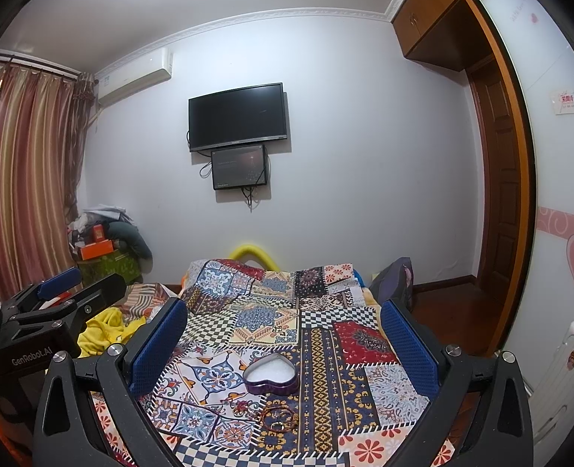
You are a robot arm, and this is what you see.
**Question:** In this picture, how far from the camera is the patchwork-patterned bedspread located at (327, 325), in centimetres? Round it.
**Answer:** Its depth is about 57 cm.

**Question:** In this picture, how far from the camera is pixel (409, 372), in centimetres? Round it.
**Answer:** Its depth is about 8 cm.

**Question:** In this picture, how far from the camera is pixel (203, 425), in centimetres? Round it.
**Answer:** Its depth is about 24 cm.

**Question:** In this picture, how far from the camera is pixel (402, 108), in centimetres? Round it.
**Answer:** Its depth is about 146 cm.

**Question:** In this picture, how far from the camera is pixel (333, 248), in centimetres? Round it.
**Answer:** Its depth is about 170 cm.

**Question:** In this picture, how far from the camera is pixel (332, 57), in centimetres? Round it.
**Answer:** Its depth is about 141 cm.

